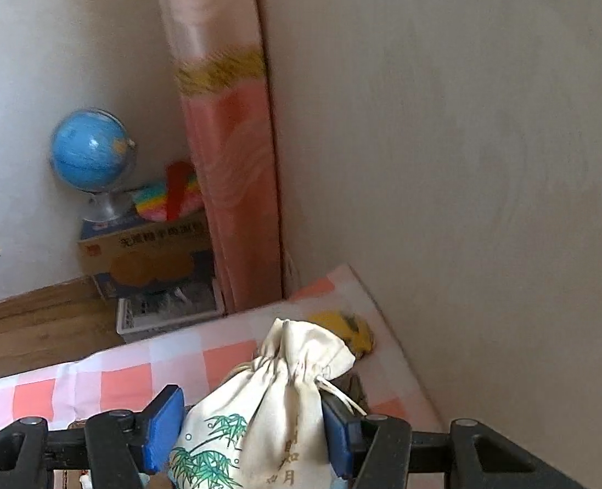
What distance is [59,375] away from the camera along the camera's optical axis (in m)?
0.364

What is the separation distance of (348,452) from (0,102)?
3.851 ft

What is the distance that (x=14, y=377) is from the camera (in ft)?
1.180

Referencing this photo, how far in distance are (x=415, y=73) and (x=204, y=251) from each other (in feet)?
2.653

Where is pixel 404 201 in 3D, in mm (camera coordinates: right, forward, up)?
(90, 347, 39)

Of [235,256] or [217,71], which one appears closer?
[217,71]

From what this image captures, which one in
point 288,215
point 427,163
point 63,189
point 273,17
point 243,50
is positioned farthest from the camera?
point 63,189

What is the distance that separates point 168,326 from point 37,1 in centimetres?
94.1

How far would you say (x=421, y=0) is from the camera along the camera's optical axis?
0.239 m

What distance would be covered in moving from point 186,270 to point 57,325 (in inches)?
21.53

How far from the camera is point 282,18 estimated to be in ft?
1.765

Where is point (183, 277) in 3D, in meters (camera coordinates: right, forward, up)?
(-0.307, 1.033, -0.083)

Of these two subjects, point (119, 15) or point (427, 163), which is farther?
point (119, 15)

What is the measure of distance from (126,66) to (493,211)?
3.249 ft

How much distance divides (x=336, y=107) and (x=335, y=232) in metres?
0.175

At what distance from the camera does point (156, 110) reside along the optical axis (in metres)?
1.016

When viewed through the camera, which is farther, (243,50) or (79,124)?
(79,124)

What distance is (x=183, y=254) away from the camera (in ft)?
3.249

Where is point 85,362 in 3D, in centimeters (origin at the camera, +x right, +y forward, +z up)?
(-22.9, 38.0, -12.2)

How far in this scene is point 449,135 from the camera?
26.2cm

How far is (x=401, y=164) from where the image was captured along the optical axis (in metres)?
0.337

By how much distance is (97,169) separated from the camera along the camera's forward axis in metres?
0.849

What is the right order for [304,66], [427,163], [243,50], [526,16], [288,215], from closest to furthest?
[526,16], [427,163], [304,66], [243,50], [288,215]
